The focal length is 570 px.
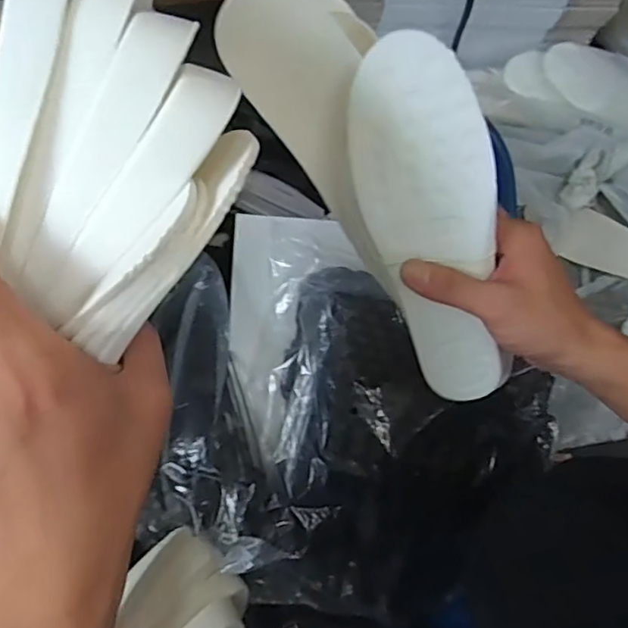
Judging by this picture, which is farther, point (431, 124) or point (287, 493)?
point (287, 493)

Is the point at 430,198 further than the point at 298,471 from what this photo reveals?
No

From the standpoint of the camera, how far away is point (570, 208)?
74.7 cm

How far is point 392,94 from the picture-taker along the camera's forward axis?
0.310m

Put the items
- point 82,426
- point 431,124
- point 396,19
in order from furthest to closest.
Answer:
1. point 396,19
2. point 431,124
3. point 82,426

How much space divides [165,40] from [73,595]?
0.725ft

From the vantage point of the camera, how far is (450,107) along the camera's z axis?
0.306m

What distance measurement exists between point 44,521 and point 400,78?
266 millimetres

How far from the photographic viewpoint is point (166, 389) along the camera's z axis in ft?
0.892

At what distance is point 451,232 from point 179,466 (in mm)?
315

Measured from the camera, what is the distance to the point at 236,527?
19.90 inches

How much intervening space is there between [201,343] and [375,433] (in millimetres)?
195

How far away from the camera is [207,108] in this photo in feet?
0.751

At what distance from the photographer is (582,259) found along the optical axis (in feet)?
2.508

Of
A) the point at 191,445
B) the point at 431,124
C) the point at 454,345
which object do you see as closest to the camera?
the point at 431,124

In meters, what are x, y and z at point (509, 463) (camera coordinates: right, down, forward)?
(0.178, 0.134, 0.520)

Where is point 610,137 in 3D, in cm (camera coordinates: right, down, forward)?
(39.4, -23.5, 72.8)

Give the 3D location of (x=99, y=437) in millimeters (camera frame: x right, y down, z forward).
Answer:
(-83, 47, 231)

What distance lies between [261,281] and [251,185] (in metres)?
0.211

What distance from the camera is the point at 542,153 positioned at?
2.323ft

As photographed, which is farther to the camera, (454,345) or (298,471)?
(298,471)

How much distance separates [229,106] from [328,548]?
0.443m

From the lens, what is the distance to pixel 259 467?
556mm
